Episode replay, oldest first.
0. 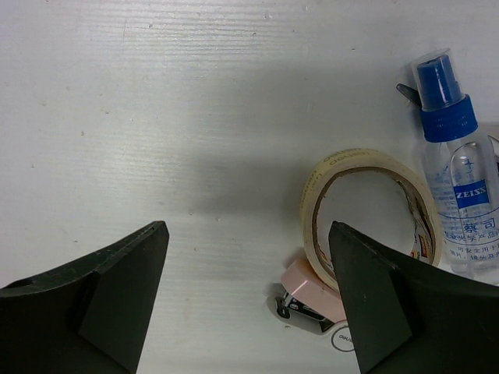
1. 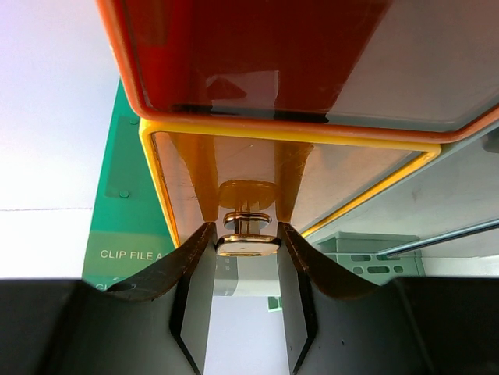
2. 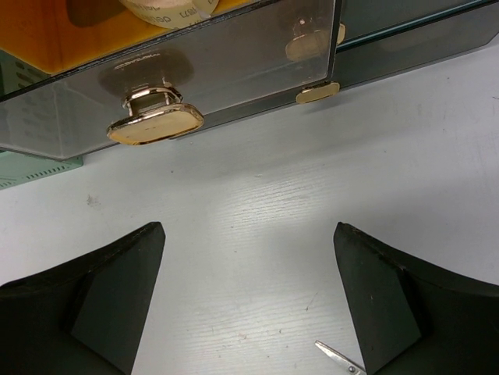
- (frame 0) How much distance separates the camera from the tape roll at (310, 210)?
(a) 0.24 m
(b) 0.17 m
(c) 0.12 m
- (b) 0.17 m
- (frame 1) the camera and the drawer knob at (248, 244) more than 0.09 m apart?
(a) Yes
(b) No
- (a) Yes
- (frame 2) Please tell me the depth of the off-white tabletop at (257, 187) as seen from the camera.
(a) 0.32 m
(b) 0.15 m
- (a) 0.32 m
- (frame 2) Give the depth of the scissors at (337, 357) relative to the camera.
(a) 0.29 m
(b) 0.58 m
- (a) 0.29 m
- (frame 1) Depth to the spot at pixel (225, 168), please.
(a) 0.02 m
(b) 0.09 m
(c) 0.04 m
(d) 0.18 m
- (b) 0.09 m
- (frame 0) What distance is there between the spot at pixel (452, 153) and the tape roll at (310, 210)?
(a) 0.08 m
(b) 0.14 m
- (a) 0.08 m
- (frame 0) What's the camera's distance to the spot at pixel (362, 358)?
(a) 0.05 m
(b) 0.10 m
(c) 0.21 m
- (b) 0.10 m
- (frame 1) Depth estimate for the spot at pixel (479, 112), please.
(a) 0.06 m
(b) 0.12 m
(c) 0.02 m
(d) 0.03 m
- (a) 0.06 m
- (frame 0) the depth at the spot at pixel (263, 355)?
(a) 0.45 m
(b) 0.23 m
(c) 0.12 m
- (b) 0.23 m
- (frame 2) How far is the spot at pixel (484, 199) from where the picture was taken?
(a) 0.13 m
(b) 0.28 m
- (b) 0.28 m
